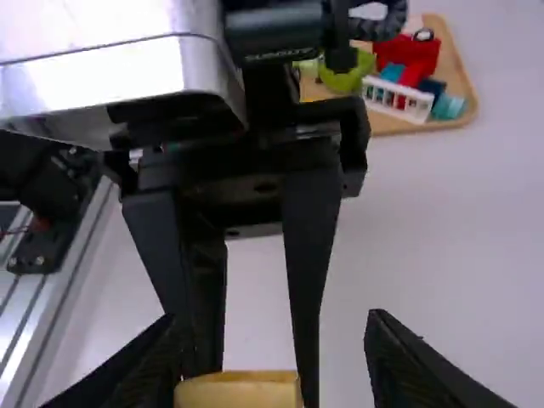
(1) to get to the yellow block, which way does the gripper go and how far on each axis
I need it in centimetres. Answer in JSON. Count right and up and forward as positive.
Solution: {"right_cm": -0.9, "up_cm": -0.5, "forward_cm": -1.6}
